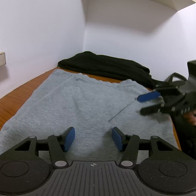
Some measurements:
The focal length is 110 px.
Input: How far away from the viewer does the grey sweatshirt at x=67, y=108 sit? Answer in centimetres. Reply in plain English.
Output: 20.4cm or so.
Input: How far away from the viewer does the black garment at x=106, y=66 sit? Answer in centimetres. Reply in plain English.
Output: 43.8cm or so.
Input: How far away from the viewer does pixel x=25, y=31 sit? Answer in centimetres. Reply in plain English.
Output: 21.4cm or so.
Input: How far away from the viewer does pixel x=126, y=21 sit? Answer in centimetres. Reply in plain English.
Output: 49.9cm or so.
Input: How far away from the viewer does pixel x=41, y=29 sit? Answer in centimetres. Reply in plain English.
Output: 27.1cm or so.
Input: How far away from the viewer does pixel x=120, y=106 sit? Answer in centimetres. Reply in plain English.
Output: 23.7cm or so.
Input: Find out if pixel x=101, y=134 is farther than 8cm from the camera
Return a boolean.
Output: true
